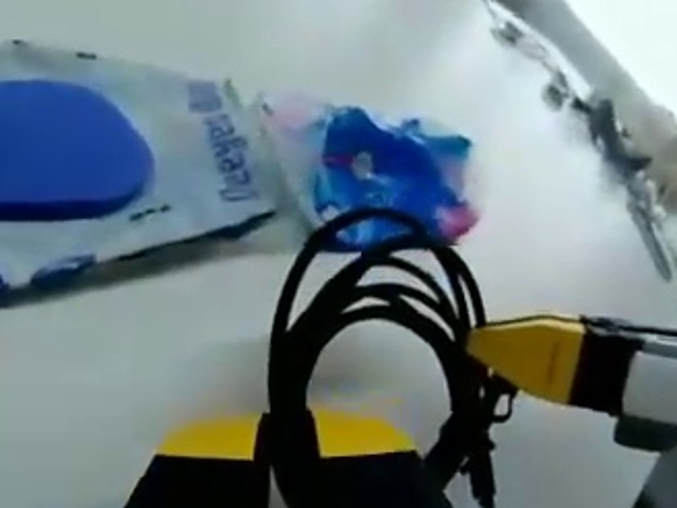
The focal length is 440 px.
- hey which is further back, point (209, 217) or point (498, 36)
- point (498, 36)
- hey which is further back, point (110, 135) or point (3, 129)
- point (110, 135)
- hey which is further back, point (195, 242) or point (263, 428)
- point (195, 242)
